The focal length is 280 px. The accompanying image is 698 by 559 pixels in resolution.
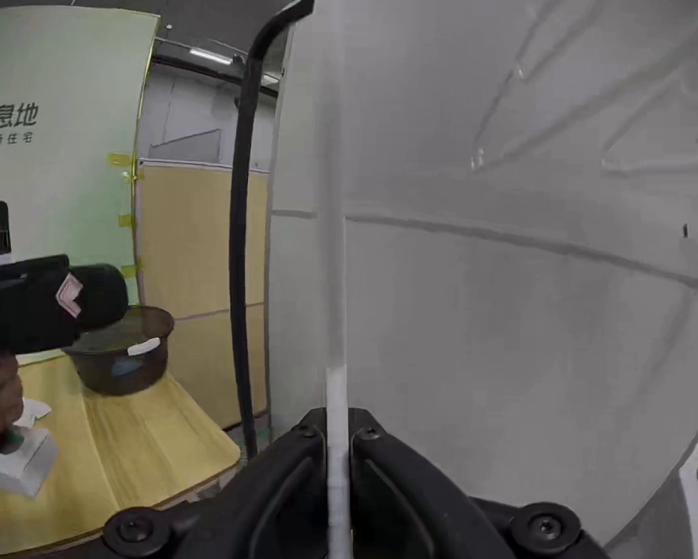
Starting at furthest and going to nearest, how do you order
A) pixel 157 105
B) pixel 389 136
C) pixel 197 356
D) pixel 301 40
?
1. pixel 157 105
2. pixel 197 356
3. pixel 301 40
4. pixel 389 136

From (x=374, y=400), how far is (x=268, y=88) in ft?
20.505

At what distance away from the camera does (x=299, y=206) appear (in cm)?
71.6

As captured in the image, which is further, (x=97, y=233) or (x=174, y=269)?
(x=174, y=269)

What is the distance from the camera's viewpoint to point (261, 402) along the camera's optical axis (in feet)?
4.824

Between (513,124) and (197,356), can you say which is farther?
(197,356)

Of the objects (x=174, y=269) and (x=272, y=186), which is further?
(x=174, y=269)

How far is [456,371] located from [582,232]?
1.119 ft

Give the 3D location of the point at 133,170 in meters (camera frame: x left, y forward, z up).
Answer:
(0.808, 0.818, 0.416)

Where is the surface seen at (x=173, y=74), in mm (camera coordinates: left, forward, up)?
(3384, 3891, 4050)

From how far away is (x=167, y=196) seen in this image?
3.128 ft

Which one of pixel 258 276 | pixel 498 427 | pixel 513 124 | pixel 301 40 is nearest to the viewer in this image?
pixel 513 124

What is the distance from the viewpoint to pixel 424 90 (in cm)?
47.5

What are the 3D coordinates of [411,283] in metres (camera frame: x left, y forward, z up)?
(-0.123, 0.550, -0.007)

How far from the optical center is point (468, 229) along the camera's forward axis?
468mm

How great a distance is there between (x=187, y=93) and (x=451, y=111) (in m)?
6.143

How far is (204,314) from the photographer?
1.171m

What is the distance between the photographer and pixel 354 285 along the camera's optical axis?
637 mm

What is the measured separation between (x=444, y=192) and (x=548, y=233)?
7.85 inches

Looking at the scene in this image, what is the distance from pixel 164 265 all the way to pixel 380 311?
0.899m

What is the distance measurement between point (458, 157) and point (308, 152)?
1.259 ft

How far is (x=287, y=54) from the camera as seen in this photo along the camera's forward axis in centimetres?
69.3

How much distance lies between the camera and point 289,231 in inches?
29.47
